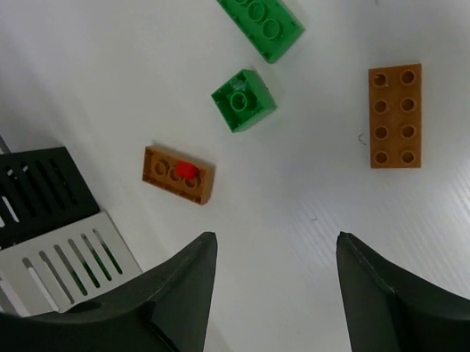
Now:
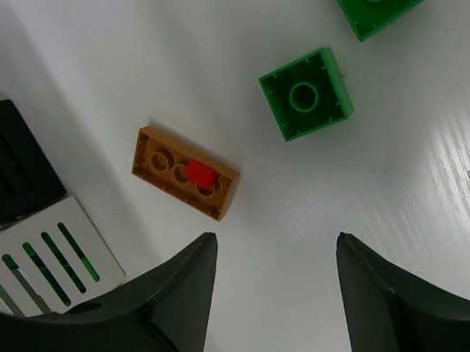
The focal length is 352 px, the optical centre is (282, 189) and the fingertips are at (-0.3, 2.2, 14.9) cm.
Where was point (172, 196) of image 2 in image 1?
[169, 192]
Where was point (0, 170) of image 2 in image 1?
[56, 190]
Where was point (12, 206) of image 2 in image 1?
[62, 215]
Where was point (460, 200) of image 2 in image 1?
[357, 157]
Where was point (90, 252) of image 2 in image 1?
[115, 251]
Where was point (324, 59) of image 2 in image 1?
[246, 75]
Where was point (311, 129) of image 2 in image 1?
[245, 121]
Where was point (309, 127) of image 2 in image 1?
[244, 120]
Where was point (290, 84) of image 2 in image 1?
[230, 94]
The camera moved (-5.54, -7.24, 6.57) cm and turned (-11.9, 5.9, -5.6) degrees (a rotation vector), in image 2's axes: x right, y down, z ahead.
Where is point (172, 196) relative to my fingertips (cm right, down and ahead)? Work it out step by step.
In image 1: (169, 192)
Lens distortion: small
Without the rotation = (169, 192) rotated by (11.9, -5.9, 5.6) degrees = (128, 103)
Parallax in y = 103 - 196 = -93 px
Pixels from centre = 103 - 189 = -86 px
Depth = (focal length * move down - pixels from centre * move ahead) / parallax = (352 * (-7.24) - (-86) * 6.57) / (-93) = (-2548.48 - (-565.02)) / (-93) = -1983.46 / (-93) = 21.3 cm
Right of the camera = (x - centre x) * depth / focal length = (172 - 282) * 21.3 / 352 = -6.7 cm
Down from the camera = (y - centre y) * depth / focal length = (196 - 189) * 21.3 / 352 = 0.4 cm
From the fingertips = (right, down, depth) - fingertips = (-6.7, 0.4, 21.3) - (-0.3, 2.2, 14.9) = (-6.4, -1.8, 6.4) cm
Is that point where the fingertips would close? no
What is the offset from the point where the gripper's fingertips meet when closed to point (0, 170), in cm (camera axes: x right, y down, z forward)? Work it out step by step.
In image 1: (56, 190)
Lens distortion: small
Without the rotation = (56, 190) rotated by (11.9, -5.9, 5.6) degrees = (-2, 86)
Parallax in y = 86 - 170 = -84 px
Pixels from centre = 86 - 189 = -103 px
Depth = (focal length * move down - pixels from centre * move ahead) / parallax = (352 * (-7.24) - (-103) * 6.57) / (-84) = (-2548.48 - (-676.71)) / (-84) = -1871.77 / (-84) = 22.3 cm
Right of the camera ≈ -18.2 cm
Down from the camera ≈ -1.2 cm
From the fingertips = (right, down, depth) - fingertips = (-18.2, -1.2, 22.3) - (-0.3, 2.2, 14.9) = (-17.9, -3.4, 7.4) cm
Is that point where the fingertips would close? no
